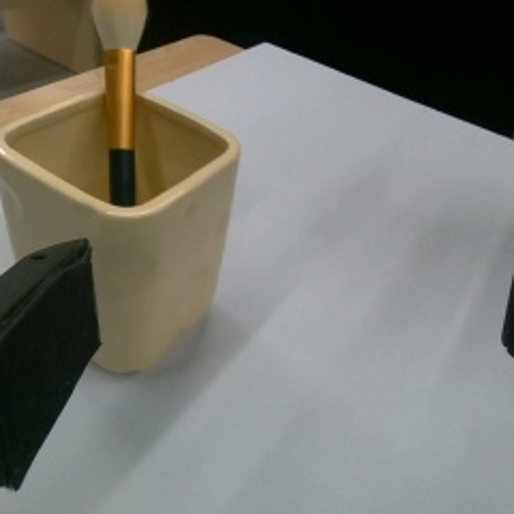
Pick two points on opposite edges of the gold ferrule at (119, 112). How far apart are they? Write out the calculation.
Physical size ≈ 4.5 cm
Opposite edges: (119, 50), (119, 148)
Size in the image = 148 - 50 = 98 px
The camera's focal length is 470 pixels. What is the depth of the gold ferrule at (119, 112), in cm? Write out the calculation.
Distance from the camera = focal length · physical size / size in the image = 470 · 4.5 / 98 = 21.6 cm
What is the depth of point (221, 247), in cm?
23.9
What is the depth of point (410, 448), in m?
0.240
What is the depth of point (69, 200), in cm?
16.7
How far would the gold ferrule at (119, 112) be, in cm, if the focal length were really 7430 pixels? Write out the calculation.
Distance from the camera = focal length · physical size / size in the image = 7430 · 4.5 / 98 = 341.2 cm
